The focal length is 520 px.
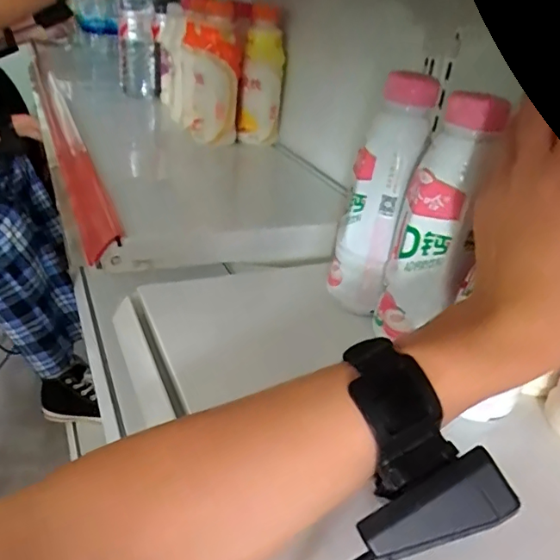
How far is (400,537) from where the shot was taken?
228 mm

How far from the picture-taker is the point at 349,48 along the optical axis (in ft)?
2.546

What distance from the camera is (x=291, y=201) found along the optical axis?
896 millimetres

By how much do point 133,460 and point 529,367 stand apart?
7.40 inches

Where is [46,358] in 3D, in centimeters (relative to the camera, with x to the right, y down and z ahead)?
(-45.6, 15.4, 101.5)

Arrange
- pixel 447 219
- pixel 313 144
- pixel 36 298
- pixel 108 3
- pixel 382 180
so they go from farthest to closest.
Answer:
pixel 108 3, pixel 36 298, pixel 313 144, pixel 382 180, pixel 447 219

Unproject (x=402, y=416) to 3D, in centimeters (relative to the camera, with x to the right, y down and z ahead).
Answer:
(5.5, 6.1, 23.2)

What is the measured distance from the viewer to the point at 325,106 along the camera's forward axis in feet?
2.691

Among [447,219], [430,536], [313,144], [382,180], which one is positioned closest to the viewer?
[430,536]

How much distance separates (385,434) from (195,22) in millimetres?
674

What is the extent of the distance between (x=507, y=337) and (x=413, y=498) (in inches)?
3.31

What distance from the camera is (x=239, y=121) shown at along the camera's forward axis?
2.490 ft

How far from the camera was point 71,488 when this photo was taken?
0.231 meters

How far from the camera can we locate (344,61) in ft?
2.558

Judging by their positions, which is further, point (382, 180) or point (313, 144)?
point (313, 144)

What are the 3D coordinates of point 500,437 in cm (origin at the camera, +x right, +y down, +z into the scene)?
(15.7, 11.2, 37.1)

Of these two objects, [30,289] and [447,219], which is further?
[30,289]

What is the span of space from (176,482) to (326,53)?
0.687 meters

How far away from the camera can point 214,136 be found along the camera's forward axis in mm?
751

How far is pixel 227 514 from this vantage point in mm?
230

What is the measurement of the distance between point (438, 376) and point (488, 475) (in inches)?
1.89

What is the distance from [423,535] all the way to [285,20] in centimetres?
69.3

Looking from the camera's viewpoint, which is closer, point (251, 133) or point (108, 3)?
point (251, 133)
